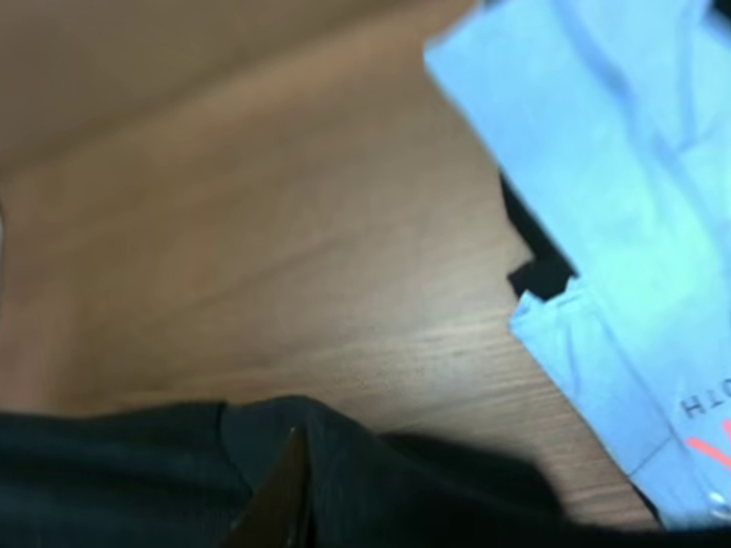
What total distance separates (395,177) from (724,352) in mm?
329

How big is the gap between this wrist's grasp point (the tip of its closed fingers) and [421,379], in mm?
406

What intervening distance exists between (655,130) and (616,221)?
0.09 meters

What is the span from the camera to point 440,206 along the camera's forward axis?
20.53 inches

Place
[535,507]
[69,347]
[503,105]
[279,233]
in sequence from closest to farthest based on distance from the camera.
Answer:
[535,507] → [503,105] → [279,233] → [69,347]

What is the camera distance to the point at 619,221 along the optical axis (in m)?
0.46

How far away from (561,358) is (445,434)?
126 millimetres

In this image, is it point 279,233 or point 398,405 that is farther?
point 279,233

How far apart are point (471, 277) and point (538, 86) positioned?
20.6 cm

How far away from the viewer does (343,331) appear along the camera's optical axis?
1.705 feet

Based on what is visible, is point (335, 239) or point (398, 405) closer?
point (398, 405)

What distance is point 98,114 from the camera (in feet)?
2.13

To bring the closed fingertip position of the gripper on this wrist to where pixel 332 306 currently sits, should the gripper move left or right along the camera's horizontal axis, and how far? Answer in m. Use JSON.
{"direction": "left", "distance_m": 0.027}

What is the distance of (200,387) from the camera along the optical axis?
0.55 m

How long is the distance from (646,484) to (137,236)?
596 mm

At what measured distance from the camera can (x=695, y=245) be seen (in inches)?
17.38

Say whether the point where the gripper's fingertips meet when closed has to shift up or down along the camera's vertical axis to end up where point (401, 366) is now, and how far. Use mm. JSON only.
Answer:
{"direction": "down", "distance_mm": 57}

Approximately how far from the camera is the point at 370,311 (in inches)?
20.33

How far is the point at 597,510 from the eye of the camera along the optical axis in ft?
1.41

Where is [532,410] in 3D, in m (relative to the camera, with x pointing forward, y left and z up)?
(0.459, -0.149, -0.123)

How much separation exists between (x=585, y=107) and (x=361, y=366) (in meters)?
0.33

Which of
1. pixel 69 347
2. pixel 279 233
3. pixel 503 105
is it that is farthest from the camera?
pixel 69 347

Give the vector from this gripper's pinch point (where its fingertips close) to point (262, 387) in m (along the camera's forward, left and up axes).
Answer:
(0.435, 0.104, -0.089)

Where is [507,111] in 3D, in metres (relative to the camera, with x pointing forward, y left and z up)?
(0.515, -0.144, 0.165)

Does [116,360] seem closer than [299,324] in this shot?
No

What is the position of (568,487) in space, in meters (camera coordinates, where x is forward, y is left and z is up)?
(0.439, -0.174, -0.184)

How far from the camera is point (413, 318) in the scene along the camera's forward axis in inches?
19.83
